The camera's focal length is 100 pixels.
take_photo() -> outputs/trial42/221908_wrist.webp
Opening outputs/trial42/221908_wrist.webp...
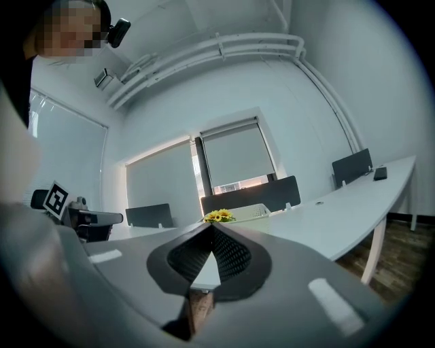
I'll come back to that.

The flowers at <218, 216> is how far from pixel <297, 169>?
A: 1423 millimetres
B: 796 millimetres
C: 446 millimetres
B

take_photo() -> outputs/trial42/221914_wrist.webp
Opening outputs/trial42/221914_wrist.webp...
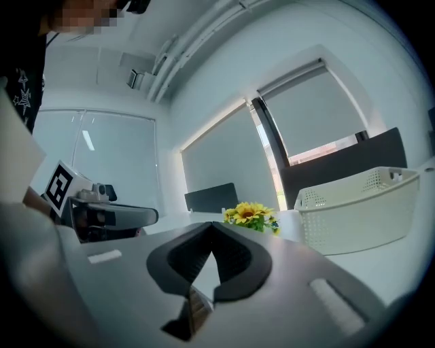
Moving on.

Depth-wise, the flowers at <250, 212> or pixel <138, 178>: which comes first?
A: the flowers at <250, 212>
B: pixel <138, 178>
A

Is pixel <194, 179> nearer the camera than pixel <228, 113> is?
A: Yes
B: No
B

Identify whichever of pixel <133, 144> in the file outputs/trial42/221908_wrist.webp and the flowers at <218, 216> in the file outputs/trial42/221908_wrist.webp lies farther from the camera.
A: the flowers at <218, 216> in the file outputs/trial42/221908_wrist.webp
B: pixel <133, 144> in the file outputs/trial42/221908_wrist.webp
B

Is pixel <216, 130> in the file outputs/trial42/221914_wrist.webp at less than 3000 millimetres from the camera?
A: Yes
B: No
A

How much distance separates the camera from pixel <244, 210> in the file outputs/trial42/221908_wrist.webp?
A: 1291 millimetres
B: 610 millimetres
B

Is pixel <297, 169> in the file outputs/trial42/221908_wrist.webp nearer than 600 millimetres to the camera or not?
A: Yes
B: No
B

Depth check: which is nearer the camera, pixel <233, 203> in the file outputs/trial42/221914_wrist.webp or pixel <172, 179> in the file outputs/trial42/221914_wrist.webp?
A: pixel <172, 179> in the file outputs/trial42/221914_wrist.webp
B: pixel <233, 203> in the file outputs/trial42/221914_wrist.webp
B

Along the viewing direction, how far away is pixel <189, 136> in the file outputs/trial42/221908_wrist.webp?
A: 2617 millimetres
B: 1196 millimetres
B

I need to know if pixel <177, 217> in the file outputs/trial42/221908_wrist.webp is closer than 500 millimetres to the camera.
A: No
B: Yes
A

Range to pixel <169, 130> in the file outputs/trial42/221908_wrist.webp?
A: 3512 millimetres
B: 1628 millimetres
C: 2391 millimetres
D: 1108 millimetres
D

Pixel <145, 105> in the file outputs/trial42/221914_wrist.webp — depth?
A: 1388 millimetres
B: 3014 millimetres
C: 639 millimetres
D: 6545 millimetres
A

